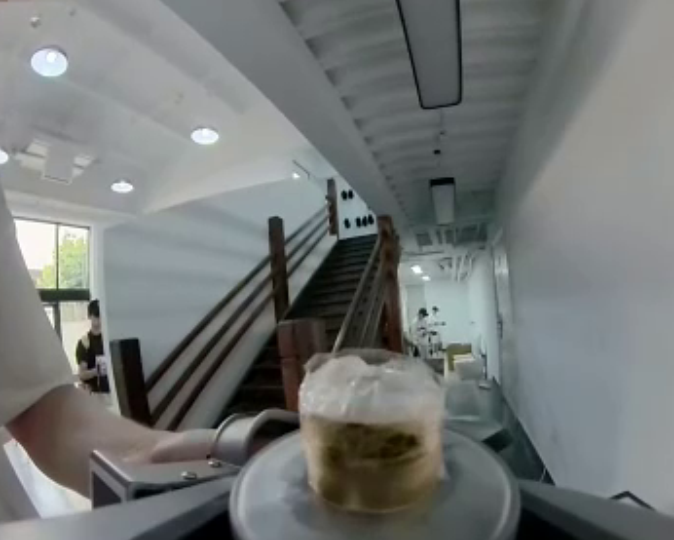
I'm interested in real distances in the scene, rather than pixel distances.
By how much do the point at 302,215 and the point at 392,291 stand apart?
234.2cm

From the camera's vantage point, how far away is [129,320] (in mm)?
1876

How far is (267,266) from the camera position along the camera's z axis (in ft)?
11.901

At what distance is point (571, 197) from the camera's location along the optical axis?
1155 mm

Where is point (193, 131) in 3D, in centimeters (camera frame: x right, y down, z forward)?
(-288.5, -283.5, 569.2)

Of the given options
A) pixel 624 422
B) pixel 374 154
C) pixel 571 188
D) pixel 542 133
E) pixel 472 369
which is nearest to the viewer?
pixel 624 422

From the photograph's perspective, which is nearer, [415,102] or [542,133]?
[542,133]

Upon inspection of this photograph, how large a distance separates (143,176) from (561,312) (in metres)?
9.282

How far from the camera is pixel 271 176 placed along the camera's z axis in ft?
23.668

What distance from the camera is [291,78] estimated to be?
1.307 m

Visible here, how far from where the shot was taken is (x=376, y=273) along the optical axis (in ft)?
8.589

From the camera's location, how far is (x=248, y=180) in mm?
7277

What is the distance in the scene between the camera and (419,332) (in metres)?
5.906

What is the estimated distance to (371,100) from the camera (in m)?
1.760

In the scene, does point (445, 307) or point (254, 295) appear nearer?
point (254, 295)

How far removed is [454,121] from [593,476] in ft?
7.534

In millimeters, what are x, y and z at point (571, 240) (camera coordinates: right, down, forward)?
(1142, -193, 1204)

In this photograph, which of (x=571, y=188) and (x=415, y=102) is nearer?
(x=571, y=188)

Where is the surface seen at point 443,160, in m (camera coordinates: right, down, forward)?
(0.919, -1.003, 2.525)

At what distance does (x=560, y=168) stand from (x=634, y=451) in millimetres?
1334

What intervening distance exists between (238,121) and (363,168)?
5.753 m

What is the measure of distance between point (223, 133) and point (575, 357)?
784.5 cm

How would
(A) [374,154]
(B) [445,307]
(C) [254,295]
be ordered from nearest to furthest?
(A) [374,154] → (C) [254,295] → (B) [445,307]
